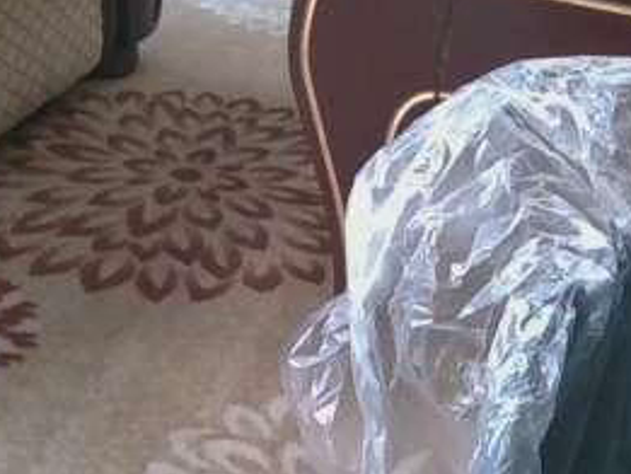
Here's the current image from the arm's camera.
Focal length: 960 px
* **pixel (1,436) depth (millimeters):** 811
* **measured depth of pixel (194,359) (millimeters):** 922
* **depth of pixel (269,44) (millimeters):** 1710
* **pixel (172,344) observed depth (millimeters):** 943
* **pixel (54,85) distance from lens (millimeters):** 1292
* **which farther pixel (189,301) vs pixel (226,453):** pixel (189,301)
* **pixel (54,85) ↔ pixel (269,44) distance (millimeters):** 510
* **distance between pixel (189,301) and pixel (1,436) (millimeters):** 255
